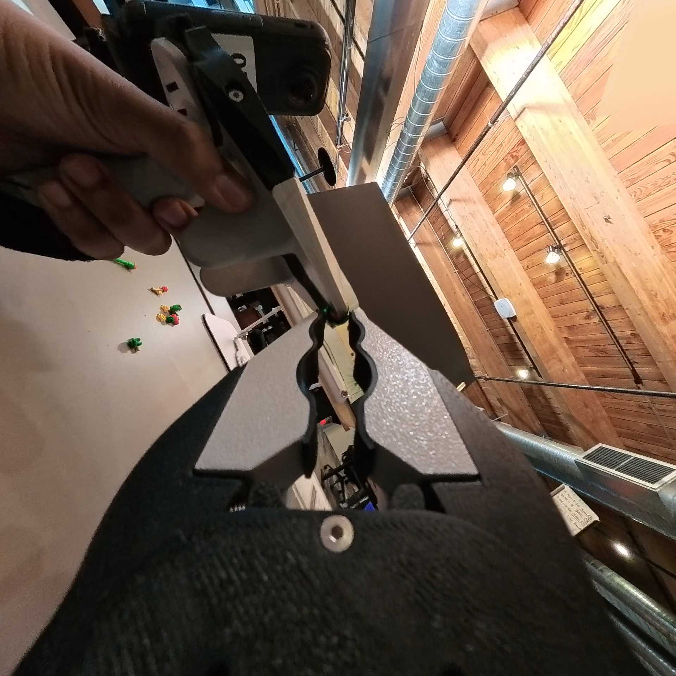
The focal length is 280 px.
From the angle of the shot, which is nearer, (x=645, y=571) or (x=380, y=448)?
(x=380, y=448)

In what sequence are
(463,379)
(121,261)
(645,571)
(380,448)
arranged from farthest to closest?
(645,571) > (463,379) > (121,261) > (380,448)

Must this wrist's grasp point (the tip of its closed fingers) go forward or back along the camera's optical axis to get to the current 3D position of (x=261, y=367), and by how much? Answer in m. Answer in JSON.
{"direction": "back", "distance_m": 0.058}

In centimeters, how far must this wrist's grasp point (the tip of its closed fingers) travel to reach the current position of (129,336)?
19.1

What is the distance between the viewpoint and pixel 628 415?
9.997 feet

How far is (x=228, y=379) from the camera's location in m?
0.089

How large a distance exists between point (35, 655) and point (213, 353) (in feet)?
1.281

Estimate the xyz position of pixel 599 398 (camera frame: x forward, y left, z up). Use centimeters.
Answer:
(327.9, -302.6, -69.4)

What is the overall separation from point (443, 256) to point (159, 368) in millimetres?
4970

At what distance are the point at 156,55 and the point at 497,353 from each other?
17.004 ft

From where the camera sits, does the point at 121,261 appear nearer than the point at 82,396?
No

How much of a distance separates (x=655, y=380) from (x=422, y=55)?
3.688 metres

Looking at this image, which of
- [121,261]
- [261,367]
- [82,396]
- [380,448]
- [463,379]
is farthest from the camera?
[463,379]

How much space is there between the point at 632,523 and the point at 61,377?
5566 millimetres

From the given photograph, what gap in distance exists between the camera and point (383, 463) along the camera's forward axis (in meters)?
0.069

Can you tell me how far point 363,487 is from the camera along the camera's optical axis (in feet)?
13.075

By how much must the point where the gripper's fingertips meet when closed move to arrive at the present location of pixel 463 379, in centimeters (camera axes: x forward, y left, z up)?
(42.3, -25.5, -9.9)

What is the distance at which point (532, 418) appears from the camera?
176.80 inches

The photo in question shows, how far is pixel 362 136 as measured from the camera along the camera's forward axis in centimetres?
342.9

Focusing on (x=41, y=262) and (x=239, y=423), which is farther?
(x=41, y=262)

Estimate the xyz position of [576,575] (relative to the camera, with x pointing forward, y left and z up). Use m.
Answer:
(0.048, -0.040, -0.040)

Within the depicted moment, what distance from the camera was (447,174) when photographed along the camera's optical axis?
3.461m

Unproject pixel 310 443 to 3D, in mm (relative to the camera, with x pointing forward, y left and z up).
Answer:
(74, 7, -27)

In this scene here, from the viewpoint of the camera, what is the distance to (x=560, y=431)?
4.107m

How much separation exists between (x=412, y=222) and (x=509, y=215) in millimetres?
1692

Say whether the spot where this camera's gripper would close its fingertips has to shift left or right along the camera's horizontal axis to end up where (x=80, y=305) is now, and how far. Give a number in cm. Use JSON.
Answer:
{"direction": "left", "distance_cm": 17.9}

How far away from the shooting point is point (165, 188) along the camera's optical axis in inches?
5.40
